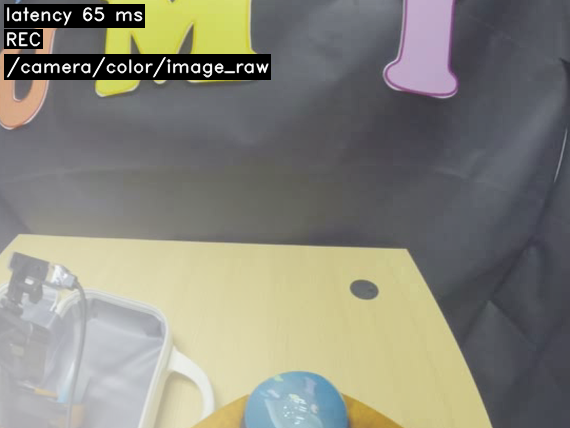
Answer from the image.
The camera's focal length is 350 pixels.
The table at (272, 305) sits fifty-six centimetres from the camera.
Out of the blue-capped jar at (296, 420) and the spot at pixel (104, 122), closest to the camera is the blue-capped jar at (296, 420).
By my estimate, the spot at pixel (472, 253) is seventy-eight centimetres from the camera.
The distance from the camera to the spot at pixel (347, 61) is fifty-eight centimetres.
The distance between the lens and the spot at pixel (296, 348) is forty-eight centimetres.
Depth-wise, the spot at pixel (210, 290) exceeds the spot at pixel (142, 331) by sixteen centimetres.
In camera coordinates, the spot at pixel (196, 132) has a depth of sixty-four centimetres.
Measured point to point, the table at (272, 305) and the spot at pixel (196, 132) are thirty-nine centimetres apart.
